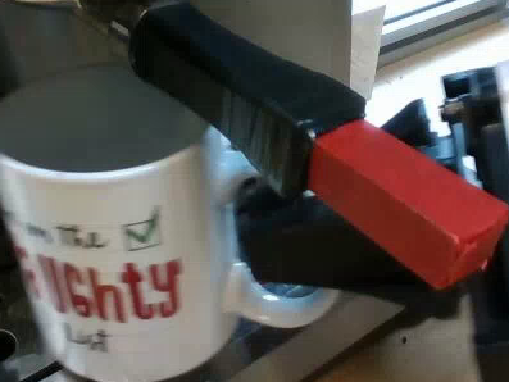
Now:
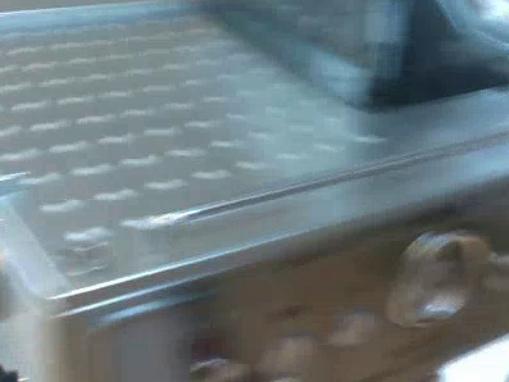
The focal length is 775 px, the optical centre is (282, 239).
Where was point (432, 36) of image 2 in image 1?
out of view
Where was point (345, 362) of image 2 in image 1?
out of view
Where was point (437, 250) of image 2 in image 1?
out of view
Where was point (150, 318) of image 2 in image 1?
out of view
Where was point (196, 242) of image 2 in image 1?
out of view
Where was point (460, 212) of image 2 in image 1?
out of view
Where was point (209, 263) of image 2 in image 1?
out of view
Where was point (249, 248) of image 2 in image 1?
out of view
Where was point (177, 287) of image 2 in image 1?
out of view
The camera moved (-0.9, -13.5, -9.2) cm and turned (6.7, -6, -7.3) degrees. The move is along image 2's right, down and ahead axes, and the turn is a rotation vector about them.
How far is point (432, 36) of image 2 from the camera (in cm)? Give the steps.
Same point in image 1: out of view, so can't triangulate
Depth ≈ 37.7 cm
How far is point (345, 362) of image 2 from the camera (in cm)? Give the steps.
Same point in image 1: out of view, so can't triangulate
Depth ≈ 29.5 cm
